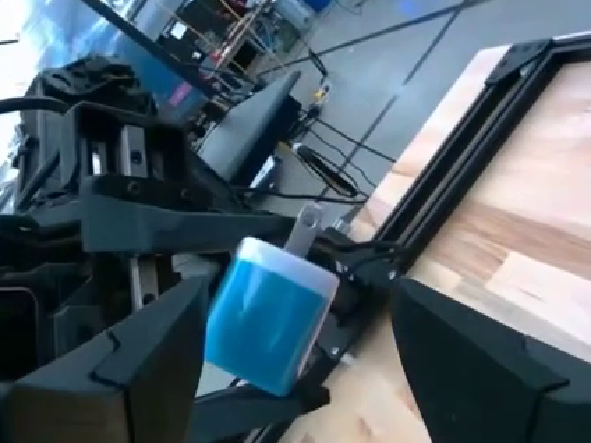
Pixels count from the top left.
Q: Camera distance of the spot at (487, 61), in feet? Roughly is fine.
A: It's about 2ft away.
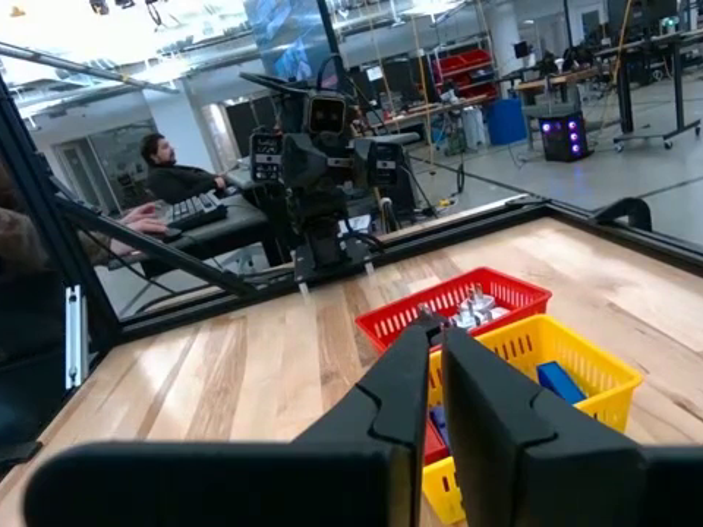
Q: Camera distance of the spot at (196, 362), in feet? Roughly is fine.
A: It's about 2ft away.
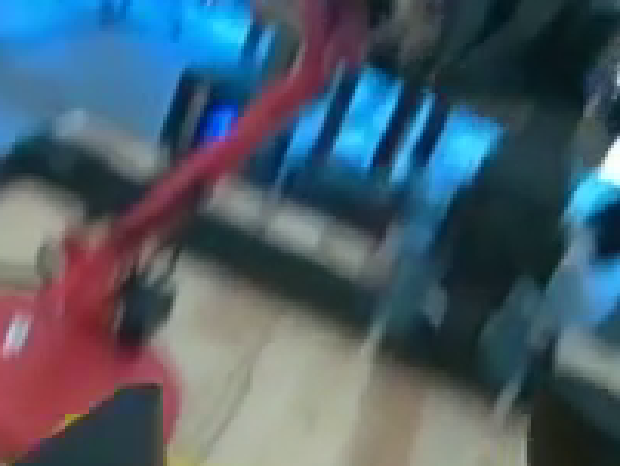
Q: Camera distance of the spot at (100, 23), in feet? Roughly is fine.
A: It's about 15ft away.
